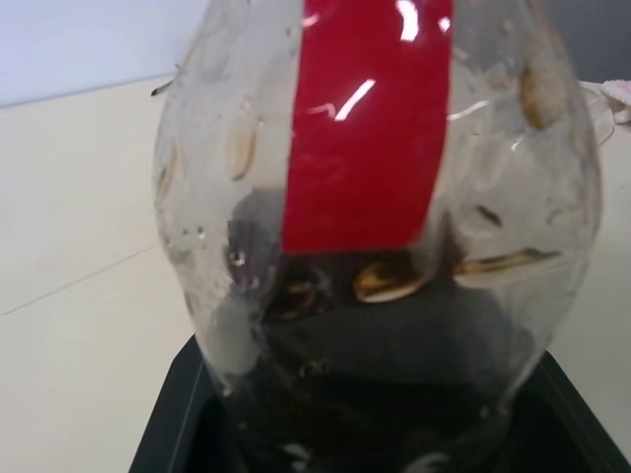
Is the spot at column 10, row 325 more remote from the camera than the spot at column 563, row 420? Yes
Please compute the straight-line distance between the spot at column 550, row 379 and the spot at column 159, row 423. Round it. 7 centimeters
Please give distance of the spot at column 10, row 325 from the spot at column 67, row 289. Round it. 3 centimeters
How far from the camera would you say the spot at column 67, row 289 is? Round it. 20 centimeters
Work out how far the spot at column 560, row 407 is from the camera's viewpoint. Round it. 6 centimeters
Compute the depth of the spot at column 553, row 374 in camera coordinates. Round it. 7 centimeters
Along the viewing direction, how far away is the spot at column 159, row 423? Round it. 6 centimeters
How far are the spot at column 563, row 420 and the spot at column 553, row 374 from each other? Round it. 1 centimeter
